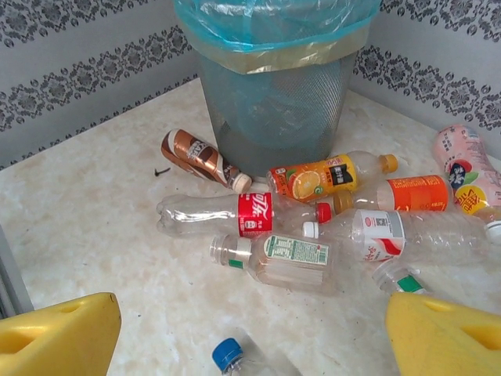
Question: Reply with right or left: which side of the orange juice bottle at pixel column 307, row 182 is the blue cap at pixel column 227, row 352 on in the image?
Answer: Left

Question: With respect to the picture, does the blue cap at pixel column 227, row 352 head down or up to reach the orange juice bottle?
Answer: Up

